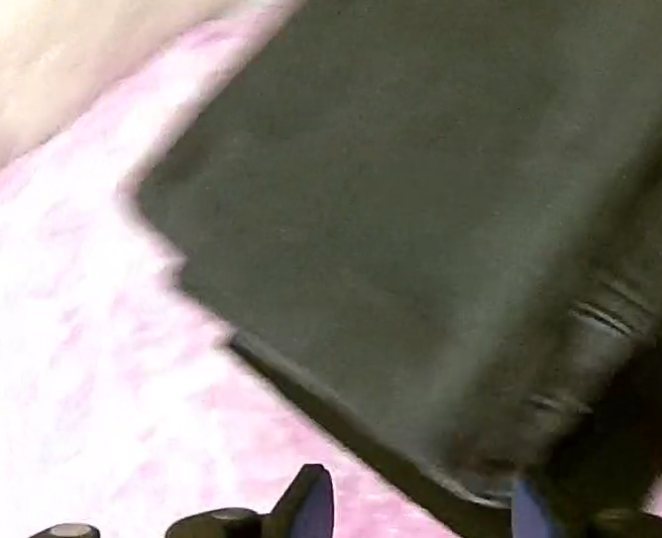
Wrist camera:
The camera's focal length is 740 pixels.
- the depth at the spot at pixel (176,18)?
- About 17.7 in.
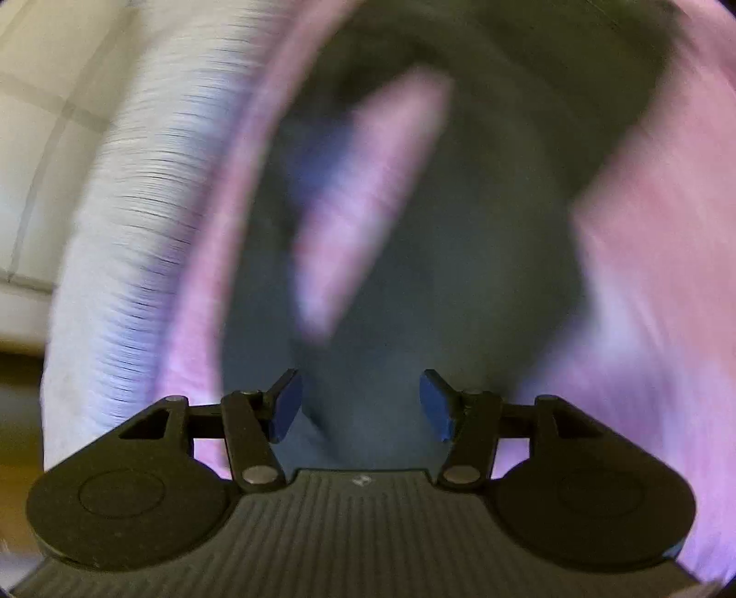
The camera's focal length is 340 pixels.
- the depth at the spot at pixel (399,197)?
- About 12.3 in.
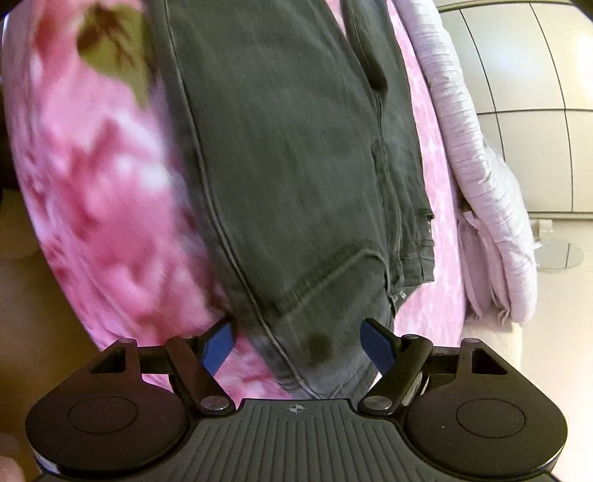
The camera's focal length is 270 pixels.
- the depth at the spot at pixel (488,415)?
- About 1.7 in.
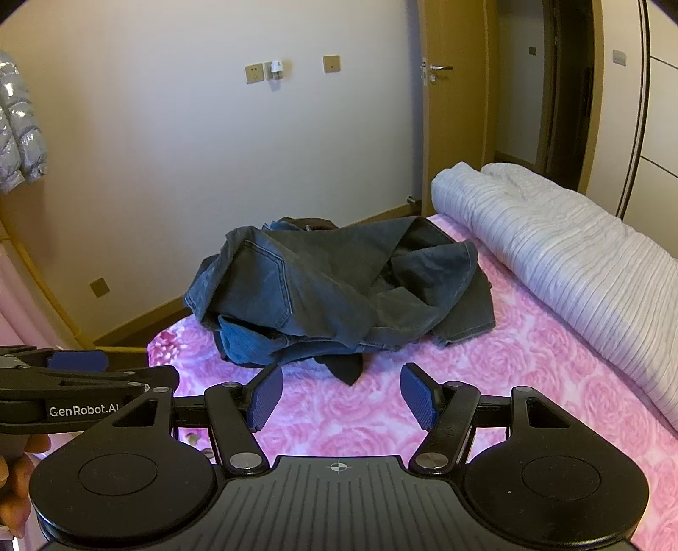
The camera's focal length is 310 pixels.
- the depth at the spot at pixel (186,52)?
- About 37.0 in.
